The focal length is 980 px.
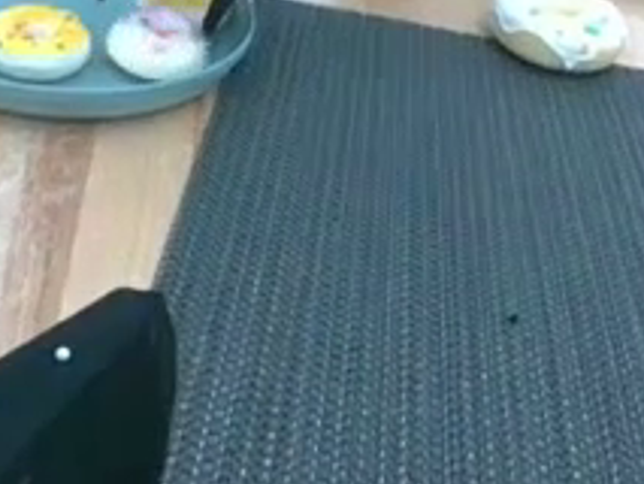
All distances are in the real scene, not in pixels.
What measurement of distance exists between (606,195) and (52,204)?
0.25 meters

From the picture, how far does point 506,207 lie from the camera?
0.44m

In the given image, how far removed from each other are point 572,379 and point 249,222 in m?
0.14

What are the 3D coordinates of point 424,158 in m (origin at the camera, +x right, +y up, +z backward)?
(0.049, 0.040, -0.460)

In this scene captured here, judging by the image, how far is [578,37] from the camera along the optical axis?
53.9 cm

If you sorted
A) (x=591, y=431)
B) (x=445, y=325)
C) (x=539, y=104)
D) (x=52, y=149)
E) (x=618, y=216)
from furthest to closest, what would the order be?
(x=539, y=104) → (x=618, y=216) → (x=52, y=149) → (x=445, y=325) → (x=591, y=431)

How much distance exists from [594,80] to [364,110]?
155 mm

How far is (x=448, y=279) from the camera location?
39.3 centimetres

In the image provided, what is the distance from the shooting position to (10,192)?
0.39 m

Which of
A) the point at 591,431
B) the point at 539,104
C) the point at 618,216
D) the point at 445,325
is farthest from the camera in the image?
the point at 539,104

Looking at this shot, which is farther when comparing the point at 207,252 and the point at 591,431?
the point at 207,252

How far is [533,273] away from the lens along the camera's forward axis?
40.6 centimetres

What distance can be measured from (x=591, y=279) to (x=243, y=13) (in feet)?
0.73

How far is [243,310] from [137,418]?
0.27 metres

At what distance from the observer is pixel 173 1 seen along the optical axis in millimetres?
498

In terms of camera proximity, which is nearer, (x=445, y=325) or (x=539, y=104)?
(x=445, y=325)

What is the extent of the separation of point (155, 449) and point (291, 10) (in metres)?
0.48

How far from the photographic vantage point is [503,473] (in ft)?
1.05

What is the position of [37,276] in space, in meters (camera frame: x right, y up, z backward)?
(-0.101, -0.012, -0.354)

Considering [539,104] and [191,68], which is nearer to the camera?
[191,68]

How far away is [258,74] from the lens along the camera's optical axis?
494 millimetres

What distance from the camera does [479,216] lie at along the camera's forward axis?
43.0cm

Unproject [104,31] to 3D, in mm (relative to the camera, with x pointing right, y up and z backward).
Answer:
(-109, 106, -486)
